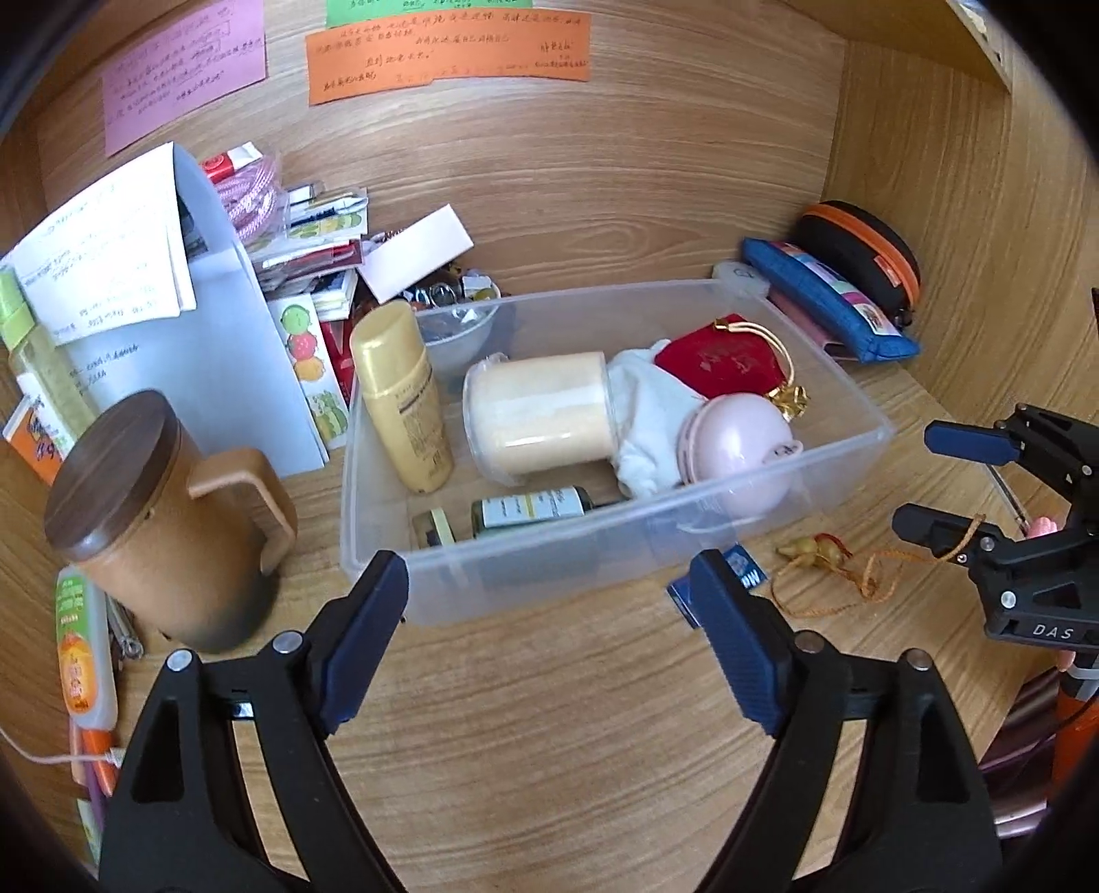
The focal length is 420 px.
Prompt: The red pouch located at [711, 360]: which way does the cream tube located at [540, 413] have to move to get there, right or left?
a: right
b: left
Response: a

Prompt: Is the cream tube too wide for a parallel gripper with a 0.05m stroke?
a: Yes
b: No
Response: a

